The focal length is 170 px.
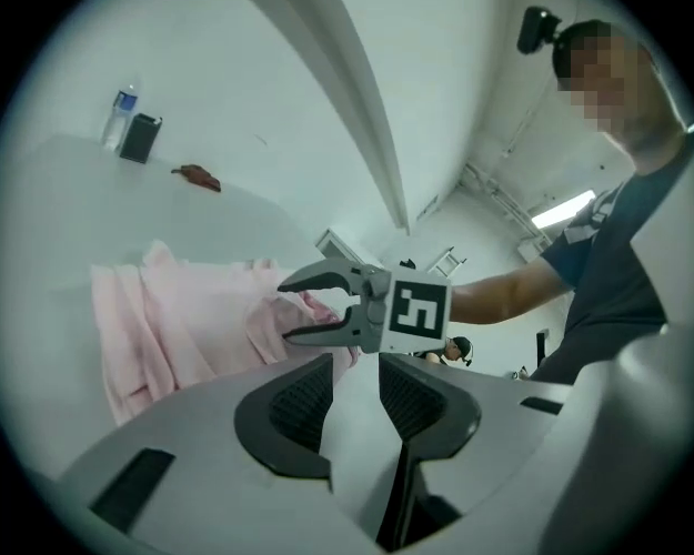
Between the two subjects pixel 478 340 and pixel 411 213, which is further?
pixel 478 340

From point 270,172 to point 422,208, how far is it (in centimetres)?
242.2

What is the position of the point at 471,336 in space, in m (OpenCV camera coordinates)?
(2.360, 1.150, 2.654)

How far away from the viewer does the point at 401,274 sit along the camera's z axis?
0.16 m

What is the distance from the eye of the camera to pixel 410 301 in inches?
6.04

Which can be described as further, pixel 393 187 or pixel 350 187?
pixel 393 187

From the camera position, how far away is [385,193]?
1.63 m

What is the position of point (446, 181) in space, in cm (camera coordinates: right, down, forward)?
(161.9, -157.0, 225.0)

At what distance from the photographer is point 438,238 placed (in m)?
3.21

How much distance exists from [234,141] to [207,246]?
20.01 inches

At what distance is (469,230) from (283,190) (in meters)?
3.62

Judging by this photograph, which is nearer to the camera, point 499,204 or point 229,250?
point 229,250

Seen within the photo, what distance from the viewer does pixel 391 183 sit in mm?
1517

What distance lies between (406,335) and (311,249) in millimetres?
654

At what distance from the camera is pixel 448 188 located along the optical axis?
8.495ft

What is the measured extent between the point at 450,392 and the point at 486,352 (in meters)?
3.88

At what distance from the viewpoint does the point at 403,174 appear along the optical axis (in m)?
1.21

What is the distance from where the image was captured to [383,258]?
352.7 cm

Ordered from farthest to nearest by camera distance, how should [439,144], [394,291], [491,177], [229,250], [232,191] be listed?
[491,177]
[439,144]
[232,191]
[229,250]
[394,291]

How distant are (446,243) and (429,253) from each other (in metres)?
0.43

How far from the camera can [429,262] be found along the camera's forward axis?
3.27 metres

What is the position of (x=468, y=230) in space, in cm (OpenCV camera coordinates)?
(251.8, -98.3, 295.5)

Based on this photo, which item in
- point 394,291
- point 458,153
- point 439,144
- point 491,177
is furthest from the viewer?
point 491,177
